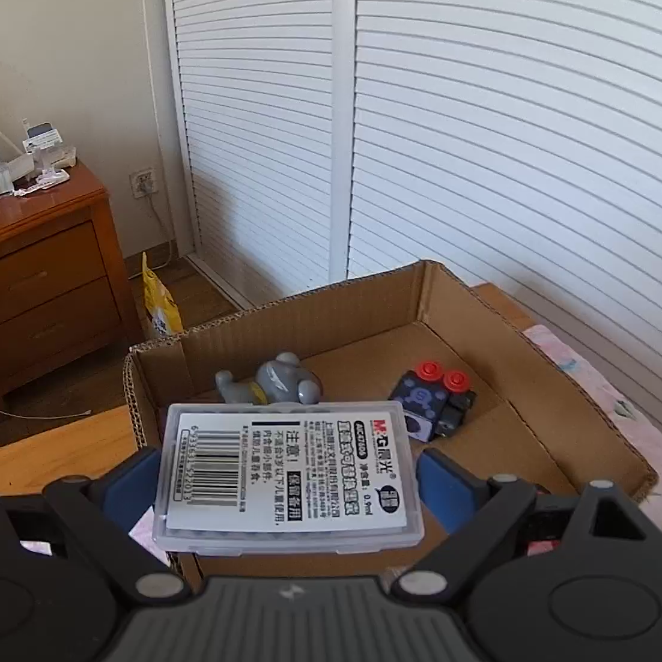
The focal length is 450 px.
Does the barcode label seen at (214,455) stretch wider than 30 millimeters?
No.
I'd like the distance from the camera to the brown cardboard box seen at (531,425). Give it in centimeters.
About 28.5 centimeters.
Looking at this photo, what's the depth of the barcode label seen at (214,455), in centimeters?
The barcode label seen at (214,455) sits about 14.4 centimeters away.
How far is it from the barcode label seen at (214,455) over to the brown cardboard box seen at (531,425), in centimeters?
Roughly 24.3 centimeters in a straight line.
